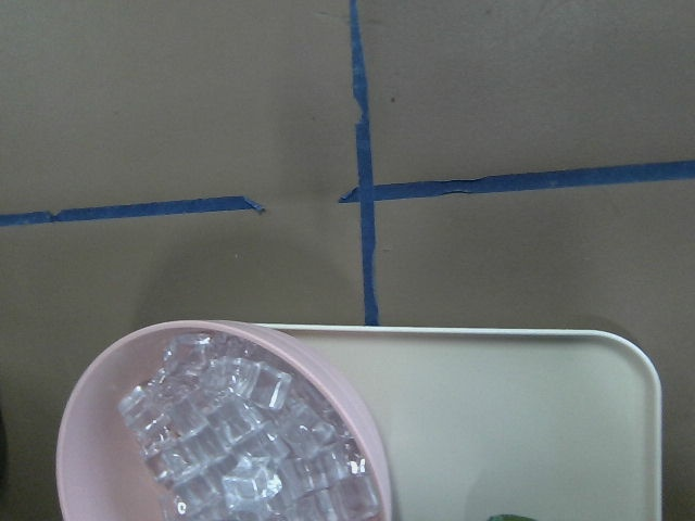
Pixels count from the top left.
Of the point at 219,409 and the point at 108,85, which lies nearer to the camera? Answer: point at 219,409
What is the depth value of the point at 596,313? Give it in centimeters. A rough figure will do. Number only. Answer: 29
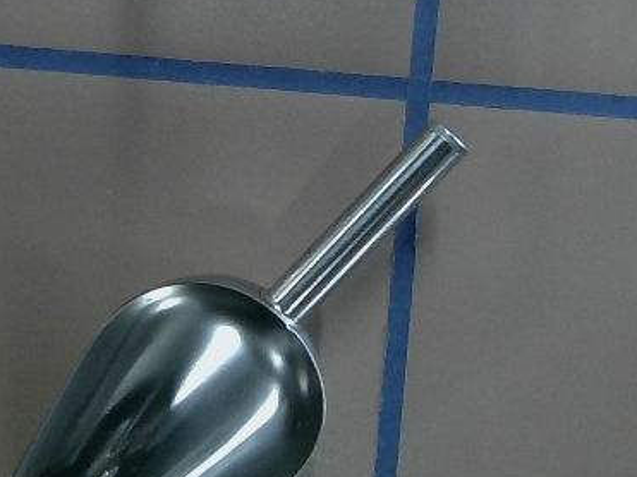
What is the depth value of the point at 282,7? Give it in centimeters. A rough figure will do. Number only. Answer: 35
